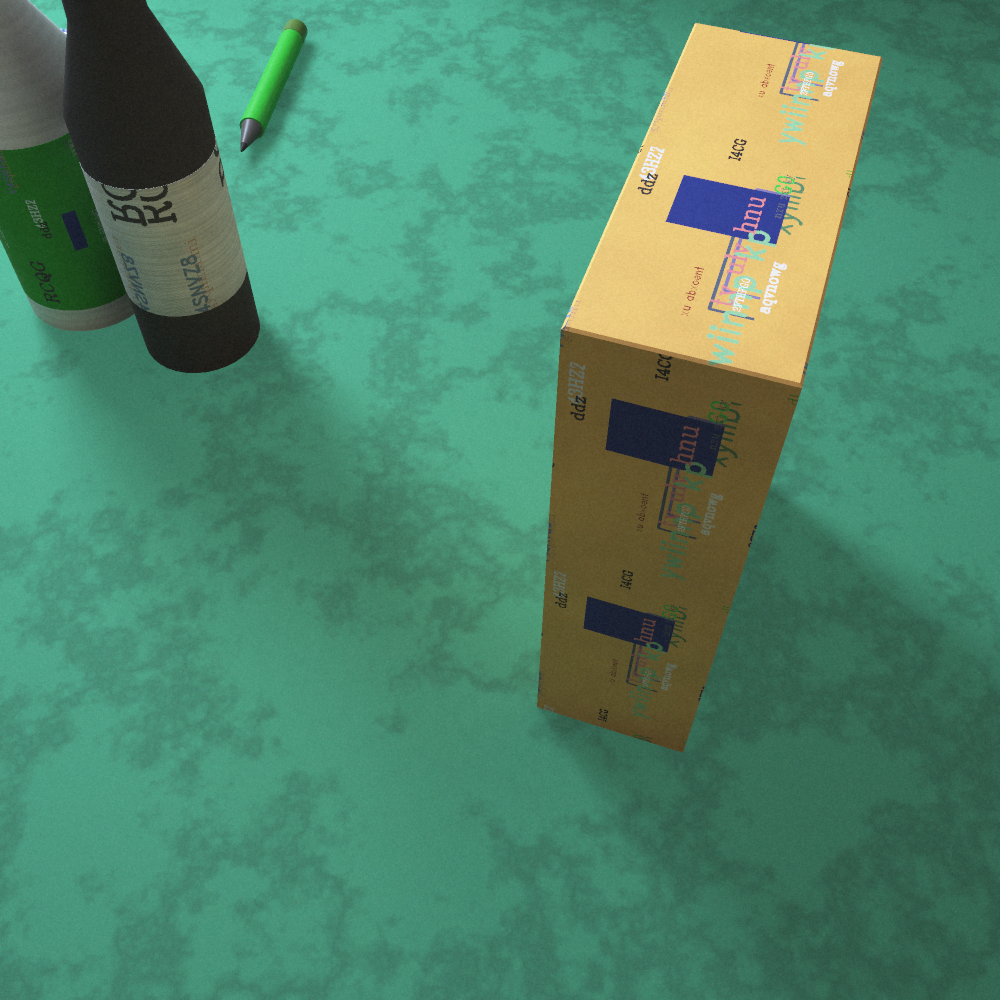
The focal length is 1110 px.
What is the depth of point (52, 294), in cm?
56.5
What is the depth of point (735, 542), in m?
0.33
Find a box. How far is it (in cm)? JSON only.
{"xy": [690, 370], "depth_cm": 27.8}
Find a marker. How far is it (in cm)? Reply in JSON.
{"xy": [272, 82], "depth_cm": 69.7}
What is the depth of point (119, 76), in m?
0.44
